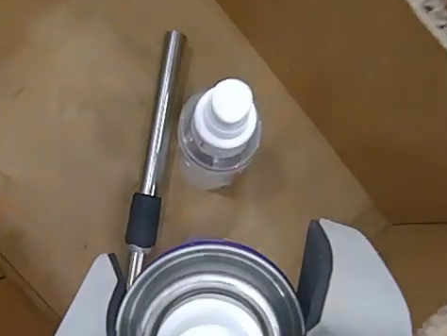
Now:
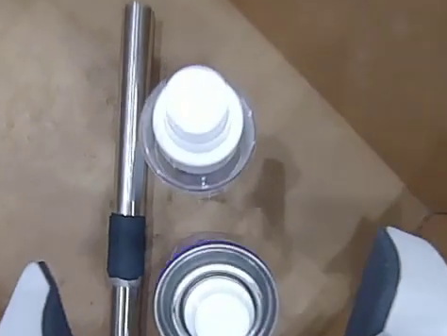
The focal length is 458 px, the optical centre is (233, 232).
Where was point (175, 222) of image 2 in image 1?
[184, 207]
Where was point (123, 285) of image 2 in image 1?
[137, 251]
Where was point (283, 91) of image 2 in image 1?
[280, 112]
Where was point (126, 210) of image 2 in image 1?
[148, 190]
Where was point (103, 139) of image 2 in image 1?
[132, 133]
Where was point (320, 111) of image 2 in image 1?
[307, 132]
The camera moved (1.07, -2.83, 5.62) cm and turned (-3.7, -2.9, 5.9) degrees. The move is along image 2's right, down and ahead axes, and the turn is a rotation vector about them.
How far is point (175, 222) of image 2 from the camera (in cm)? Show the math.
Same point in image 1: (184, 207)
Lens distortion: small
With the camera's turn undone = (184, 207) rotated by (3.7, 2.9, -5.9) degrees = (203, 181)
Disparity in y = 181 − 222 = -41 px
Pixels from centre = 181 − 232 = -51 px
Depth = (focal length × move down − pixels from centre × move ahead) ÷ disparity = (458 × (-2.83) − (-51) × 5.62) ÷ (-41) = (-1296.14 − (-286.62)) ÷ (-41) = -1009.52 ÷ (-41) = 24.6 cm
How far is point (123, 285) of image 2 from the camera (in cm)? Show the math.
Same point in image 1: (137, 251)
Lens distortion: small
With the camera's turn undone = (137, 251) rotated by (3.7, 2.9, -5.9) degrees = (162, 230)
Disparity in y = 230 − 285 = -55 px
Pixels from centre = 230 − 232 = -2 px
Depth = (focal length × move down − pixels from centre × move ahead) ÷ disparity = (458 × (-2.83) − (-2) × 5.62) ÷ (-55) = (-1296.14 − (-11.24)) ÷ (-55) = -1284.9 ÷ (-55) = 23.4 cm
